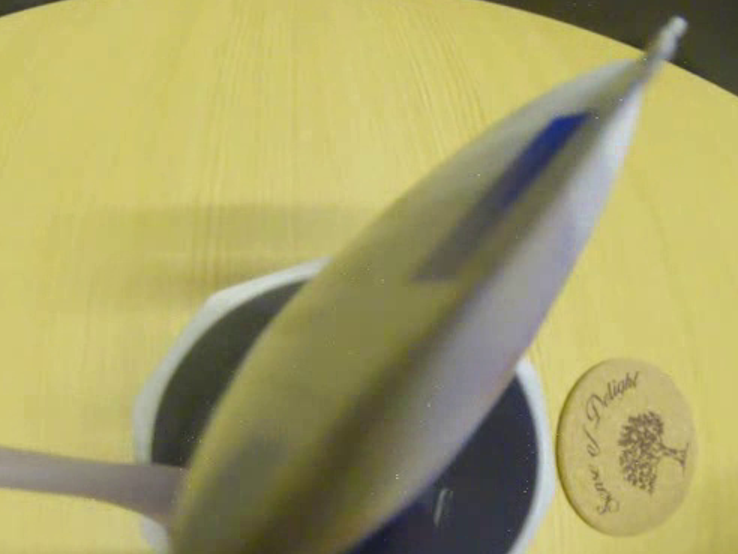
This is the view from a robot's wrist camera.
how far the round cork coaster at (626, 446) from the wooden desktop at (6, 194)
Taking depth into account, the round cork coaster at (626, 446) and the wooden desktop at (6, 194) are 38.5 cm apart.
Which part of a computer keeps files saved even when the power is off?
The storage drive, such as an SSD or hard disk
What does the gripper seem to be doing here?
It may be moving a blurry pale object over an open container, perhaps to put it in or take it out.
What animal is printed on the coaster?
It's not an animal; it's a tree.
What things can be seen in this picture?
A table, a round coaster, a dark container with a pale rim, and a blurry pale object with a blue mark
